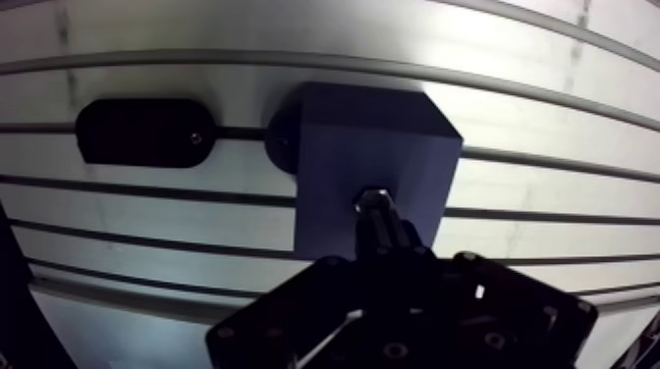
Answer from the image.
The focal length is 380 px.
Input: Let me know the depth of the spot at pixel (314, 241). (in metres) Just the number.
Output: 0.19
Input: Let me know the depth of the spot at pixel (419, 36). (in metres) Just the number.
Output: 0.20
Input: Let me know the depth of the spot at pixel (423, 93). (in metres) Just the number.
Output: 0.22
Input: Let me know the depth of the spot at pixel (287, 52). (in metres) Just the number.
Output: 0.22
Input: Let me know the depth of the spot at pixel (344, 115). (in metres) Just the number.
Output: 0.17
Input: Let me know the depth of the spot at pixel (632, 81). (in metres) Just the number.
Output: 0.21
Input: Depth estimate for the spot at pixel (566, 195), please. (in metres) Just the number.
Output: 0.26
